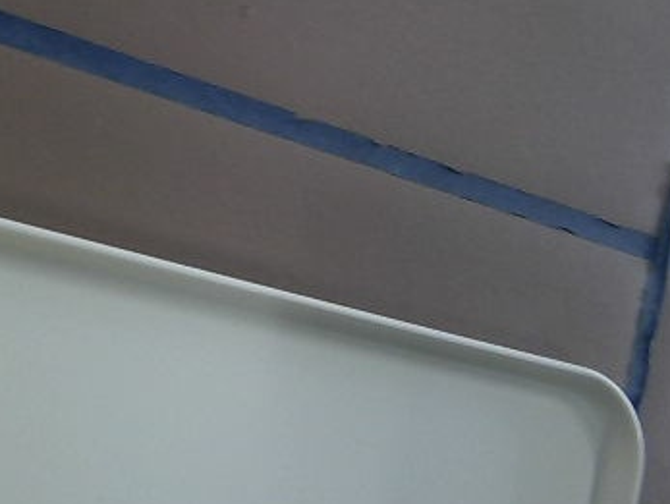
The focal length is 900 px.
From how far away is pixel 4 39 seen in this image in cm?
26.3

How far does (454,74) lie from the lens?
33.4 centimetres

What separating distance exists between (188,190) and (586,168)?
16.2 centimetres

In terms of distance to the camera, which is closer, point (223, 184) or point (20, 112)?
point (20, 112)

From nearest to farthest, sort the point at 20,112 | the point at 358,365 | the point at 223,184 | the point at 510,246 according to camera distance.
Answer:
the point at 20,112
the point at 223,184
the point at 358,365
the point at 510,246

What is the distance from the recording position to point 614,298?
367 millimetres

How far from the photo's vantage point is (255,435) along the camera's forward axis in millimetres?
299

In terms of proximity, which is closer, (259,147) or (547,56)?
(259,147)

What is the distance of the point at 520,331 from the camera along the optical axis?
34.7cm

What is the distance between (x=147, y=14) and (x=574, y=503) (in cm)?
23.8

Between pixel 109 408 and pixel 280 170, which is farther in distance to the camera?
pixel 280 170

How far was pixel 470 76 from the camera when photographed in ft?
1.106

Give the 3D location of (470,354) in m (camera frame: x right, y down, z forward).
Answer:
(0.048, 0.036, 0.331)

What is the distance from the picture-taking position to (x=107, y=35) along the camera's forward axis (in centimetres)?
27.7

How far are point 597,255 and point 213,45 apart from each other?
0.566 feet

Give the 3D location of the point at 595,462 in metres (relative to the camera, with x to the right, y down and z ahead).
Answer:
(0.098, 0.079, 0.360)

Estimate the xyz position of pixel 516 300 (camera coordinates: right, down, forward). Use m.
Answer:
(0.067, 0.018, 0.346)

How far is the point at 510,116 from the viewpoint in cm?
34.5

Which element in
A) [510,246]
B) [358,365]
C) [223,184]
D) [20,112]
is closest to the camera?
[20,112]

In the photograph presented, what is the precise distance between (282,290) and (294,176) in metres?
0.039

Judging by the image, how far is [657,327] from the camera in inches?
14.82

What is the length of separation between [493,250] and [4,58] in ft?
0.611

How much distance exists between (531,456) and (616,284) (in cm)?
7.6
